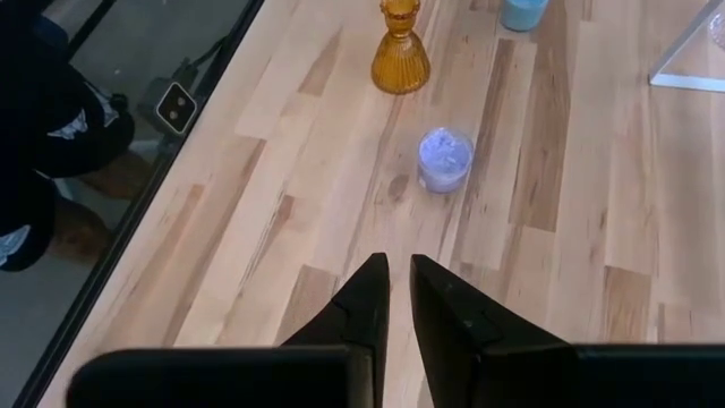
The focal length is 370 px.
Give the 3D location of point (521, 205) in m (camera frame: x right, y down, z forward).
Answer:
(0.147, 0.000, 0.354)

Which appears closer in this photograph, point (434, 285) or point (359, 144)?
point (434, 285)

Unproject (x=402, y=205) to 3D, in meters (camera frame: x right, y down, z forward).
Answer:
(0.033, 0.000, 0.365)

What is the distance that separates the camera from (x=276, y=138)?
0.41 metres

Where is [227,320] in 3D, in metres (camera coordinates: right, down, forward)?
(-0.132, 0.106, 0.336)

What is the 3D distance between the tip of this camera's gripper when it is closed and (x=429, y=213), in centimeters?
25.5

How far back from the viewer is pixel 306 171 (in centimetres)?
39.0

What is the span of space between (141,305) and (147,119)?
0.628 ft

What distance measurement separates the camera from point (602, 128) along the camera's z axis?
379 millimetres

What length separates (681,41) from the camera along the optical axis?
351 mm

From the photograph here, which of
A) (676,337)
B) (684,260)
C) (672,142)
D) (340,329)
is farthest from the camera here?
(672,142)

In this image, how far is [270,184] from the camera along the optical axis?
388 mm

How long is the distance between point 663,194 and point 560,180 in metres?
0.09

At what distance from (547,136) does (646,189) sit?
0.340 ft

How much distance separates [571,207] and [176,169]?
416 millimetres

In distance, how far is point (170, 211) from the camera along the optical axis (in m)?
0.39

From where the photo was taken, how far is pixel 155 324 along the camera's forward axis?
1.116 ft

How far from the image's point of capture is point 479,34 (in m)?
0.45

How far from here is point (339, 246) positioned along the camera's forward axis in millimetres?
354

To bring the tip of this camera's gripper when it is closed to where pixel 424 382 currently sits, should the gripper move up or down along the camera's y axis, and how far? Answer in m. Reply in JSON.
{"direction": "down", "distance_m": 0.128}

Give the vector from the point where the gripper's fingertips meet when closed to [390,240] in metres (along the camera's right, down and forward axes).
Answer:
(0.009, 0.015, 0.242)

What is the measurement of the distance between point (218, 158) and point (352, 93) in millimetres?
170

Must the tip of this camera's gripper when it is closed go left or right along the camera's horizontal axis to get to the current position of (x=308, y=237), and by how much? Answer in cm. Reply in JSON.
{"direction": "left", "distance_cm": 7.1}

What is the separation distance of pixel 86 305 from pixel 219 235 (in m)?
0.14

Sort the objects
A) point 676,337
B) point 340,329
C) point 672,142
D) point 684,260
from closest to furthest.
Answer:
point 340,329 < point 676,337 < point 684,260 < point 672,142

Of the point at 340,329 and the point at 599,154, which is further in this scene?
the point at 599,154

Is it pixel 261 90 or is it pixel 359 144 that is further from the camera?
pixel 261 90
